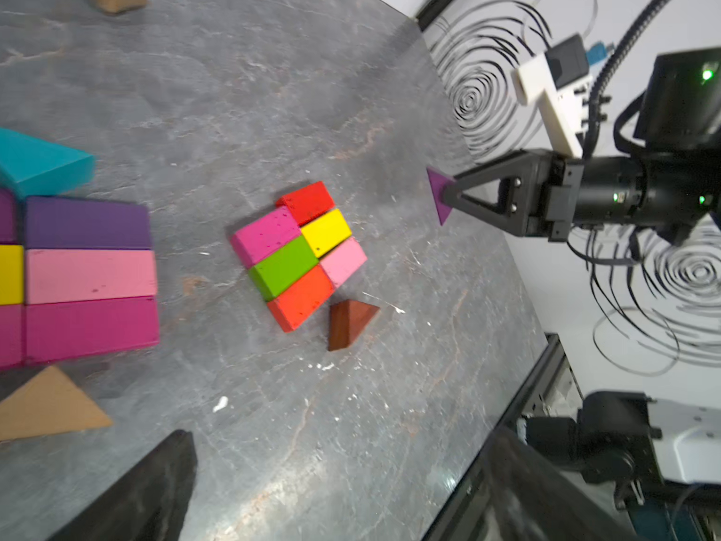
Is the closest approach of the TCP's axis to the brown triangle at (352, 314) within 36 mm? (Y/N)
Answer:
N
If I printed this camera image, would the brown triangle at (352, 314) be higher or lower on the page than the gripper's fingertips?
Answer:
higher
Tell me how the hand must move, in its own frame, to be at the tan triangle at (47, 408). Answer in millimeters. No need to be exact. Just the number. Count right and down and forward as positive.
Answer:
[-135, 34, 40]
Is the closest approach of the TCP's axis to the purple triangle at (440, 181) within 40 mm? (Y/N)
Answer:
N
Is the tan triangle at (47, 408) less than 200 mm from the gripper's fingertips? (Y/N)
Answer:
Y
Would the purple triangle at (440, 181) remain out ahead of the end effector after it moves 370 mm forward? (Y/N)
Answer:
N
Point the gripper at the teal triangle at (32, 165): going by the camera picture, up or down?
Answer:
up
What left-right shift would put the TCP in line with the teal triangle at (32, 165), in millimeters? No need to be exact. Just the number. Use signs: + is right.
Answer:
-164
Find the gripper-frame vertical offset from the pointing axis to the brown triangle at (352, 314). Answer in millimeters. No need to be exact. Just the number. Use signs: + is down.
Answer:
78
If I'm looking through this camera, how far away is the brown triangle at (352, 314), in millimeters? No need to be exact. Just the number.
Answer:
284
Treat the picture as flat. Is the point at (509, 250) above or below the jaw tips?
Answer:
above
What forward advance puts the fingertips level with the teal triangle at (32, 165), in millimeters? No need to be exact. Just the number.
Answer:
112
